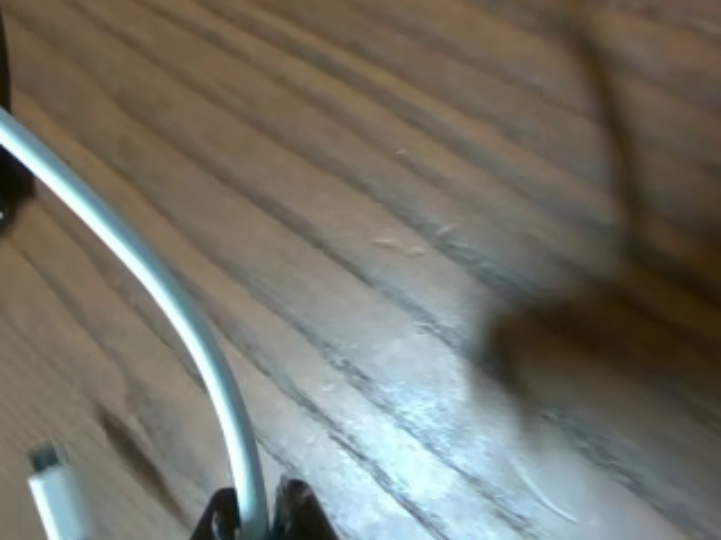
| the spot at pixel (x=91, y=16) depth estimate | 142 mm |
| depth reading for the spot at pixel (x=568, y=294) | 108 mm |
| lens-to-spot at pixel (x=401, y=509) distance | 127 mm |
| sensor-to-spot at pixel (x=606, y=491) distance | 110 mm |
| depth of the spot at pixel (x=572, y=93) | 103 mm |
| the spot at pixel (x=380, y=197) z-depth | 119 mm |
